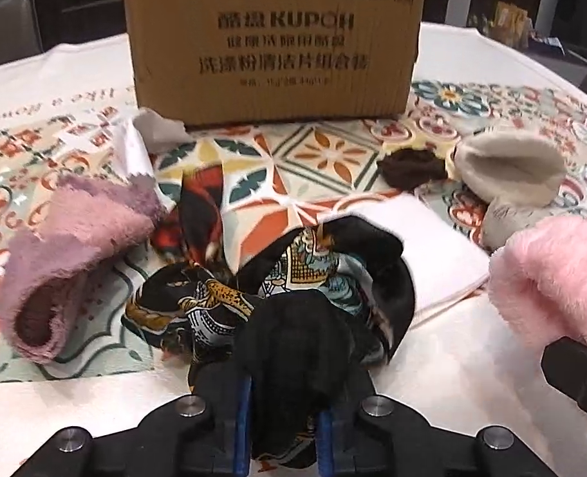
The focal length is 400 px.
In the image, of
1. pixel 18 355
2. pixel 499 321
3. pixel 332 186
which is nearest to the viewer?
pixel 18 355

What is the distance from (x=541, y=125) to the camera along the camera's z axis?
1.252 feet

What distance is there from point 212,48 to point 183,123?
0.222 ft

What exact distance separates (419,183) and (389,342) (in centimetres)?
14.9

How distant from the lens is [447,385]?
0.546 ft

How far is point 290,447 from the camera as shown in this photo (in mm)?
96

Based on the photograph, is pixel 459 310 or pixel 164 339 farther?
pixel 459 310

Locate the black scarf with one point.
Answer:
(287, 308)

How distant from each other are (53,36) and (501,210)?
3.622m

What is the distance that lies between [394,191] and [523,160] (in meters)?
0.102

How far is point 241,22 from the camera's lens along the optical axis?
0.838 feet

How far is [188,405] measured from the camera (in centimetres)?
7.8

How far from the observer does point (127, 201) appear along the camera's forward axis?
213 mm

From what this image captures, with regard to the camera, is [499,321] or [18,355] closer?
[18,355]

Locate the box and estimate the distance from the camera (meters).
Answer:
(275, 31), 0.266 meters

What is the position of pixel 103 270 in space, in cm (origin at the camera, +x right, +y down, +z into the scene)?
(-10.6, 1.8, 20.4)

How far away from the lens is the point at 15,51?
1.696 feet

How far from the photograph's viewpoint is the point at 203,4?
241 mm

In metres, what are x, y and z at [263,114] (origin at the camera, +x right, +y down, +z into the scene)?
(-0.024, -0.102, 0.315)
